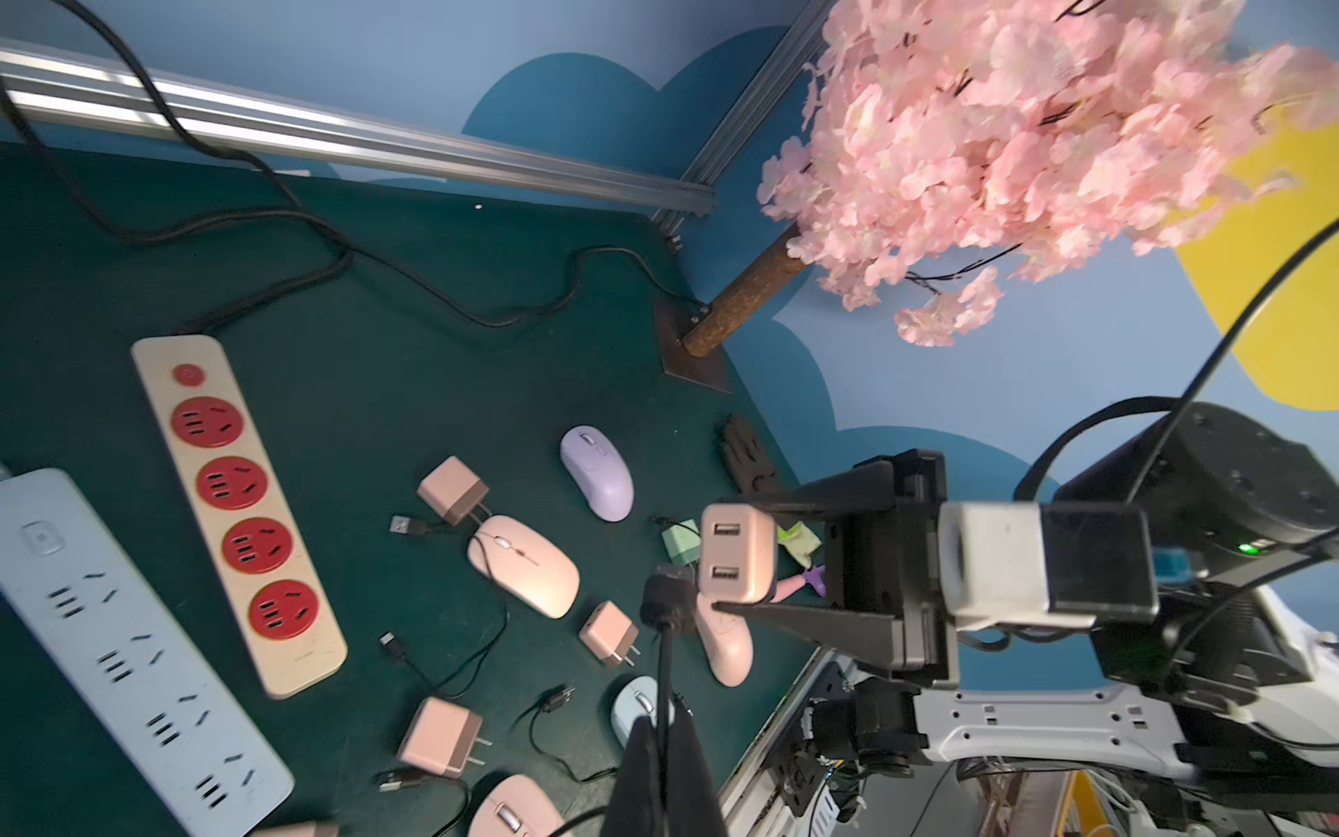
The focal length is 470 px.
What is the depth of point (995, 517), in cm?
16.8
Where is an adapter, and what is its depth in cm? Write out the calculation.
Pixel: (439, 742)
Opposite edges: (410, 724), (471, 752)
Span in the image = √((471 − 410)² + (752 − 724)²) = 67 px
True span ≈ 4.7 cm
Depth = focal length × true span / span in the image = 470 × 4.7 / 67 = 33.0 cm
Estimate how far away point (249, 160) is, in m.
0.391
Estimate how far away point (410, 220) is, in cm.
51.4
